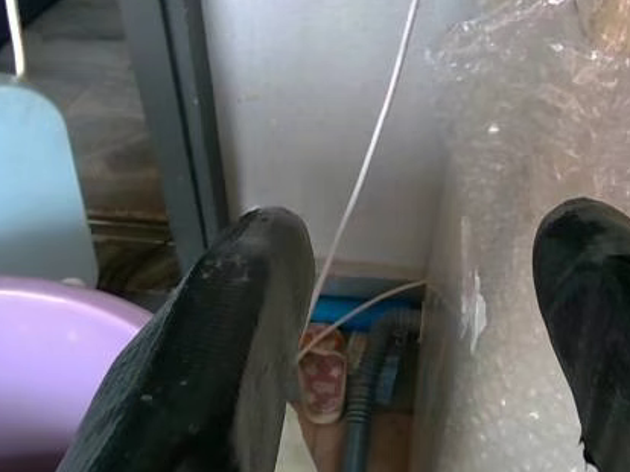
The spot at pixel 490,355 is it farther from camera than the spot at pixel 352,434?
No.
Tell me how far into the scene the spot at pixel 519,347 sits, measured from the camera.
Close to 0.246 m.
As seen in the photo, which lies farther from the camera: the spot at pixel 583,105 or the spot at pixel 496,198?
The spot at pixel 496,198, by depth.
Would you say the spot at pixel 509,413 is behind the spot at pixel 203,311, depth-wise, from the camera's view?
Yes.
